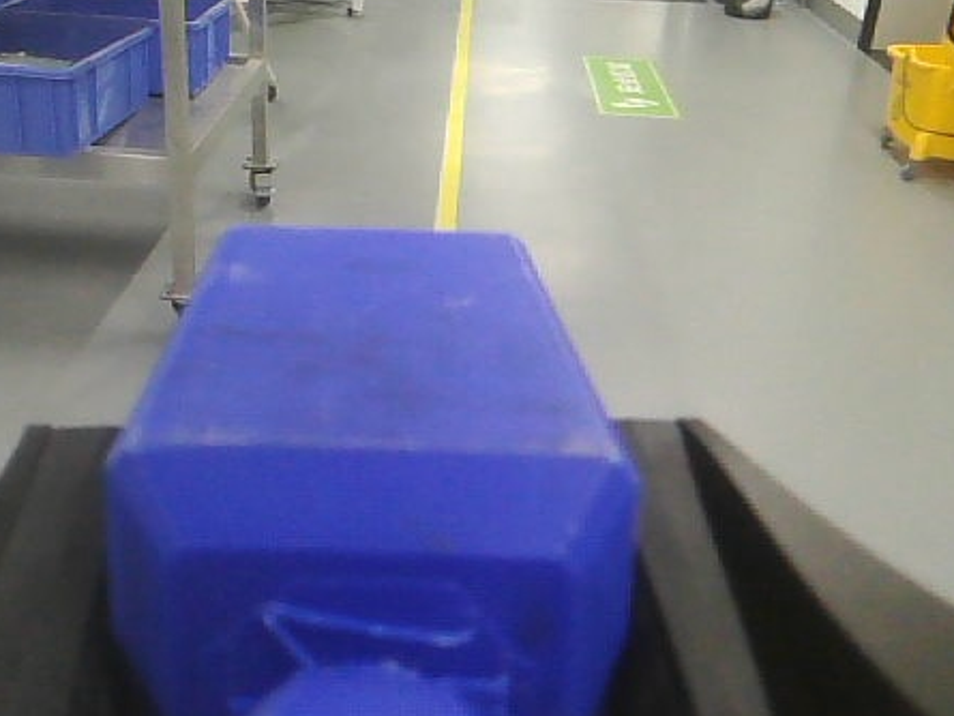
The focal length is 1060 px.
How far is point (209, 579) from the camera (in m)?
0.075
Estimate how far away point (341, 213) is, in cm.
271.5
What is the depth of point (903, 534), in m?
1.634
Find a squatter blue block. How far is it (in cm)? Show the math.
Pixel: (376, 487)
Endpoints: (108, 490), (637, 490)
Apparent size = 637 - 108 = 529 px
Physical size ≈ 3.9 cm
Depth = focal length * physical size / apparent size = 1060 * 3.9 / 529 = 7.8 cm
